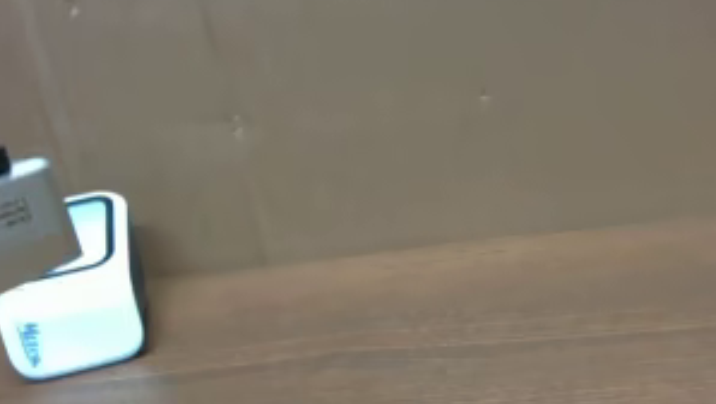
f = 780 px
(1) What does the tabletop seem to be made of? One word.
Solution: Wood
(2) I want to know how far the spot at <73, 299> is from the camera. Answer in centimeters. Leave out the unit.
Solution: 52.1
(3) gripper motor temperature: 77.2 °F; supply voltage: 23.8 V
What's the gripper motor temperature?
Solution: 77.2 °F
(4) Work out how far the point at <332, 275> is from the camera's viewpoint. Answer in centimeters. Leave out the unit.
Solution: 62.1
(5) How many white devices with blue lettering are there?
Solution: There is one white device with blue lettering.
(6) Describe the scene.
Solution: A white, rounded device with a dark edge and blue lettering sits at the left on a brown, wood-grained surface. A grey piece with small dark markings partly covers it from the left edge. Behind them is a plain brownish wall with a few small marks, and the rest of the surface is empty.
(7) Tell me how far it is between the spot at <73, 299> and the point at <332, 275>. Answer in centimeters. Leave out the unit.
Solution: 19.5
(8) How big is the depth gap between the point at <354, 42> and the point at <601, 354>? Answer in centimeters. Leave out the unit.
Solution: 14.2
